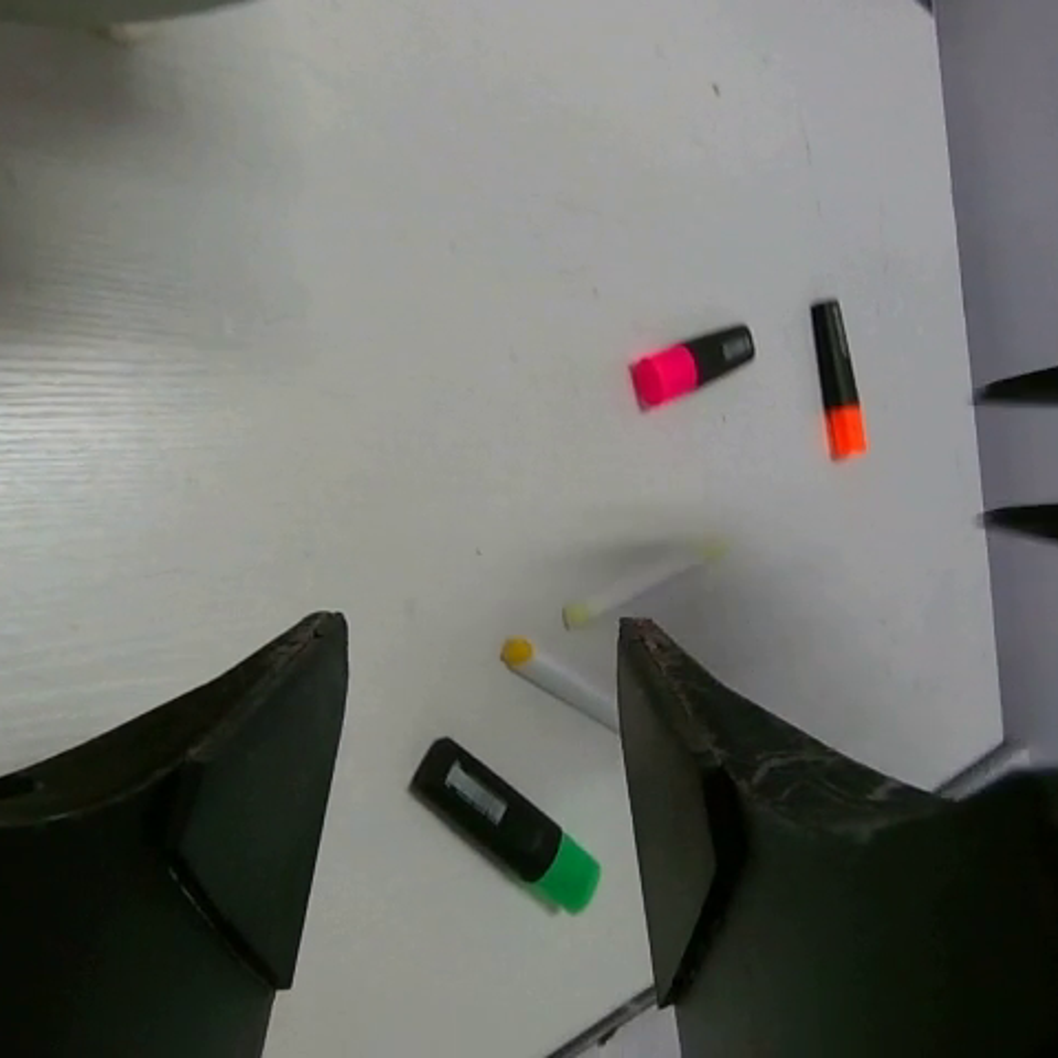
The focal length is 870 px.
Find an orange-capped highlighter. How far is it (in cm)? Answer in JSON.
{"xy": [832, 351], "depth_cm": 57.1}
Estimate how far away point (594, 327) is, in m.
0.421
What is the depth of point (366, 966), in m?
0.312
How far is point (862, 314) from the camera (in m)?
0.630
